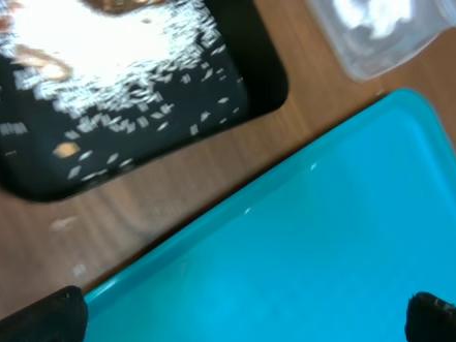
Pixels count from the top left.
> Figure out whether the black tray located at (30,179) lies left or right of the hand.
Left
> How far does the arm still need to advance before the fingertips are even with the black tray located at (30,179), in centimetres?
10 cm
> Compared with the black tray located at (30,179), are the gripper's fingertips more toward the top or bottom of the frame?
Bottom
